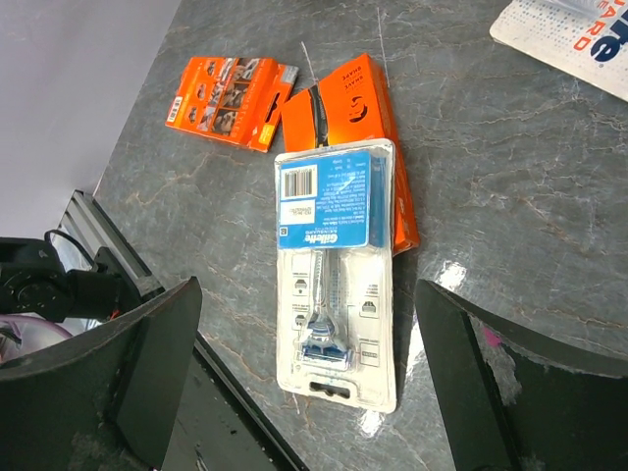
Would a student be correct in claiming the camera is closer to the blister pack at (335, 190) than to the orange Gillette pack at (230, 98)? Yes
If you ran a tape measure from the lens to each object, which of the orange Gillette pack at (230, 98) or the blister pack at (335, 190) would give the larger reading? The orange Gillette pack
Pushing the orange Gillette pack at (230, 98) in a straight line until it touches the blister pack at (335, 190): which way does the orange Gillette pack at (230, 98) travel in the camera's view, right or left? Right
